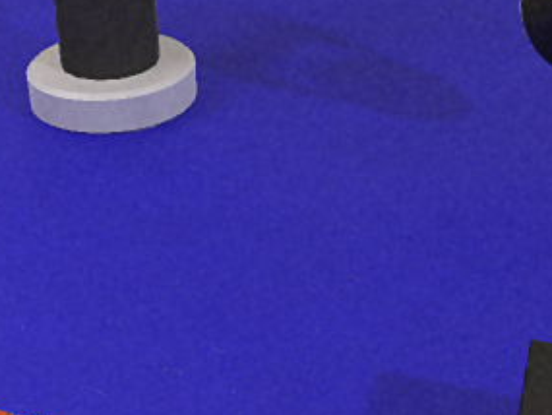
I want to know how far point (x=301, y=82) is from point (x=390, y=90).
A: 0.041 meters
B: 0.023 meters
C: 0.073 meters
C
Relative to point (x=531, y=22), how far back does point (x=301, y=82) sit?
A: 0.084 meters
B: 0.171 meters
C: 0.042 meters
B
Determine whether point (x=508, y=299) or point (x=124, y=115) is closer to the camera.
A: point (x=508, y=299)
B: point (x=124, y=115)
A
Camera-to-point (x=285, y=39) range?
A: 0.471 meters
B: 1.748 meters
C: 0.907 meters
D: 0.244 meters
C
Point (x=531, y=22) to point (x=165, y=55), how far?
A: 0.618 meters
B: 1.336 meters
C: 0.286 meters
C
Give the depth of point (x=165, y=55) relative to the camera.
A: 1.156 meters
B: 0.789 meters
C: 0.539 meters
D: 0.368 meters
B
does point (x=390, y=90) exceed 0.4 meters in distance from the camera
A: No
B: Yes
B
